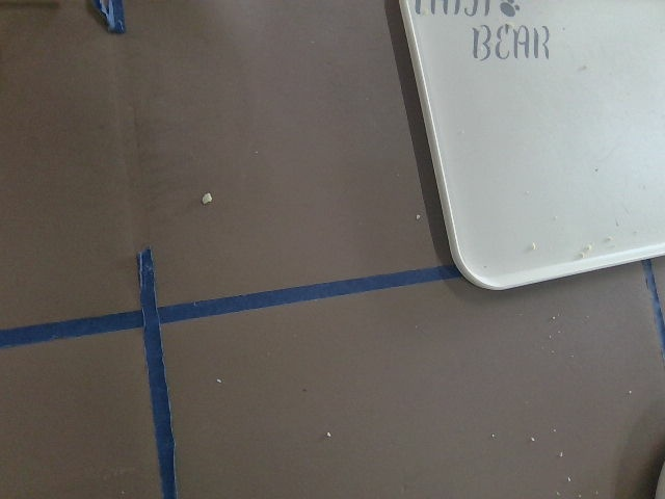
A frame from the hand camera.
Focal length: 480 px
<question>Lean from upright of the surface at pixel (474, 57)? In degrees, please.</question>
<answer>90</answer>
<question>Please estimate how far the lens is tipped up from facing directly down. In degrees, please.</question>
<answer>21</answer>
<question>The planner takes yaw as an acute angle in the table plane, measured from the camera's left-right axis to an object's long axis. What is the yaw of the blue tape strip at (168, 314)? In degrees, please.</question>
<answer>9</answer>
